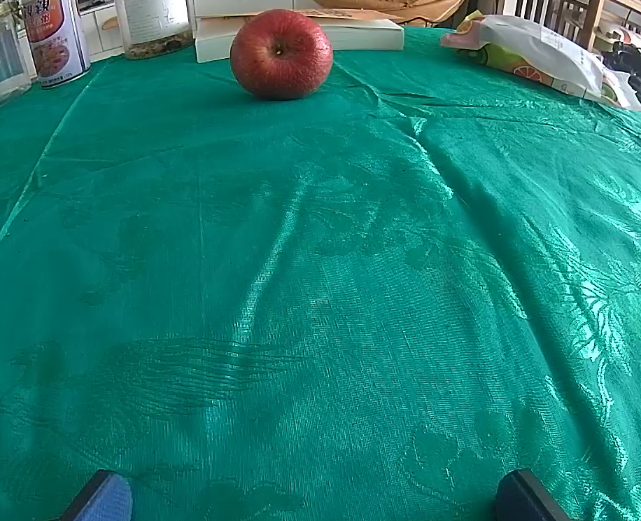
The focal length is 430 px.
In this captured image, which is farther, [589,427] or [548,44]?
[548,44]

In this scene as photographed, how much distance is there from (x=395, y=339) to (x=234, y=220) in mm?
89

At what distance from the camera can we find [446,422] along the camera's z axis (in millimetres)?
117

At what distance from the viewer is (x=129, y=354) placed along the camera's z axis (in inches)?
5.27

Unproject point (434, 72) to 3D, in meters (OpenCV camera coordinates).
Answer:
(0.101, -0.174, 0.356)

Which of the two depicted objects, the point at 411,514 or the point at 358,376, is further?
the point at 358,376

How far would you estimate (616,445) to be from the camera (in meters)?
0.11

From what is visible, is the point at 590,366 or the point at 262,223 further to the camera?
the point at 262,223

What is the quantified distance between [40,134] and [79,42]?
17.9 cm

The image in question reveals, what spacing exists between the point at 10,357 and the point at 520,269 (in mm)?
208

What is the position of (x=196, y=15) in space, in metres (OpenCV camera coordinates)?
(-0.718, -1.541, 2.262)

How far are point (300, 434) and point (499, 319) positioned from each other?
0.273ft

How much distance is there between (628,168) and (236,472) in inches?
12.76

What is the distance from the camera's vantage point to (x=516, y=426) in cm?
11.5

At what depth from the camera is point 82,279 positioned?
16.1 cm

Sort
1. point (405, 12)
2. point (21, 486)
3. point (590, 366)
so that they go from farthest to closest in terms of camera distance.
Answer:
1. point (405, 12)
2. point (590, 366)
3. point (21, 486)

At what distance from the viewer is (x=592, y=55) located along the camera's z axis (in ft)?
1.21

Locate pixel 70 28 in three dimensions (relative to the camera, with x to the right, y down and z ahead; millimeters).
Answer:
(-262, -271, 365)

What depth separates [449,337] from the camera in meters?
0.14

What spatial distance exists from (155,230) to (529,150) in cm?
22.6

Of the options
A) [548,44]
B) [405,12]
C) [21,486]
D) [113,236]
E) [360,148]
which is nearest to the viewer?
[21,486]

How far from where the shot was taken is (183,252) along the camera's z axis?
171mm

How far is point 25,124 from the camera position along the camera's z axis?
1.027 feet
